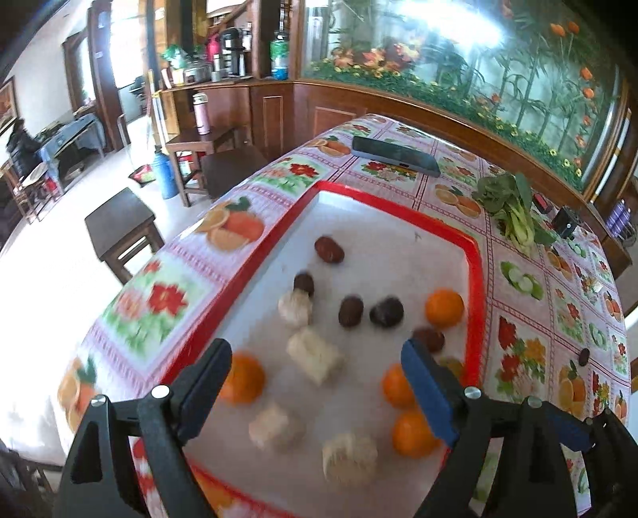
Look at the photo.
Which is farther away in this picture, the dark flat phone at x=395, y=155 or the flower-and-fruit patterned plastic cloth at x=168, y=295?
The dark flat phone.

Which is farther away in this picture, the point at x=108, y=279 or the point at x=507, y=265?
The point at x=108, y=279.

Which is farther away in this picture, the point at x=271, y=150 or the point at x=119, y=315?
The point at x=271, y=150.

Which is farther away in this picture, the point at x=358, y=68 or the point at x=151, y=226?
The point at x=358, y=68.

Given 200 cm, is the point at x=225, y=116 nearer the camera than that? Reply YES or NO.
YES.

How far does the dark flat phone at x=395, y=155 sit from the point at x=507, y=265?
Approximately 25.9 cm.

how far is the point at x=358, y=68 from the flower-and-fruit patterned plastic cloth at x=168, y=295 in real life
Approximately 131.6 cm.

